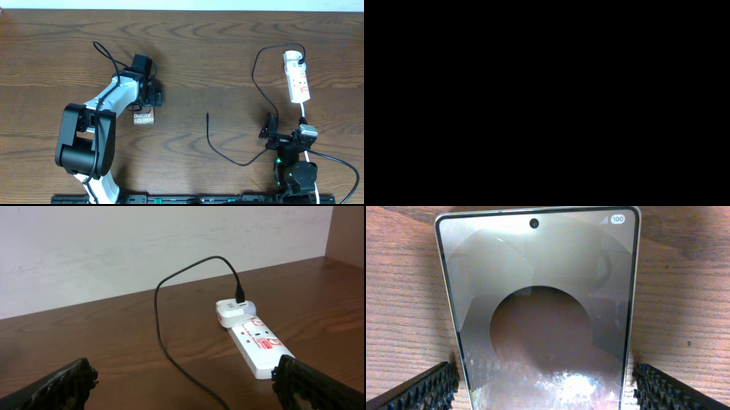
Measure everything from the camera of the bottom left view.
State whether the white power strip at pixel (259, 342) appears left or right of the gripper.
right
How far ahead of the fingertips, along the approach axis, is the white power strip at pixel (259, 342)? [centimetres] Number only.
17.8
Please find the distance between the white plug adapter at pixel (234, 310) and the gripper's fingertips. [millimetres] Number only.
261
